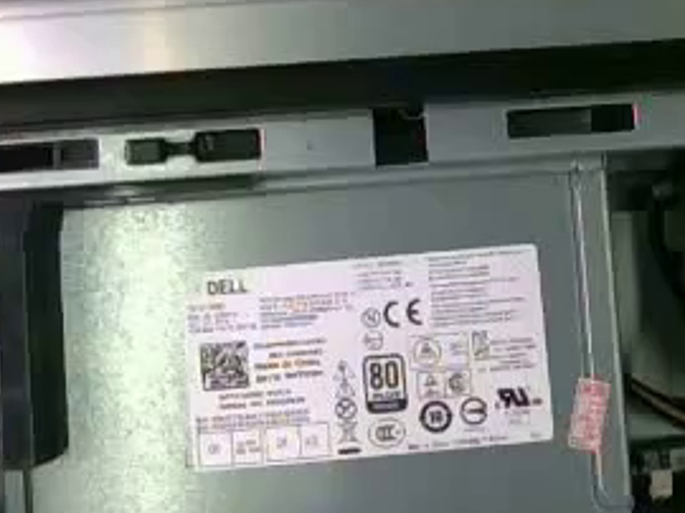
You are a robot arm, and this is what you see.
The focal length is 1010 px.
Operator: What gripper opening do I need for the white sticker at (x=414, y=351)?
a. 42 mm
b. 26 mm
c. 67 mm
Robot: a. 42 mm
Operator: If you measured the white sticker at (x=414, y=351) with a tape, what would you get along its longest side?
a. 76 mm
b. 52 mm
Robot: a. 76 mm
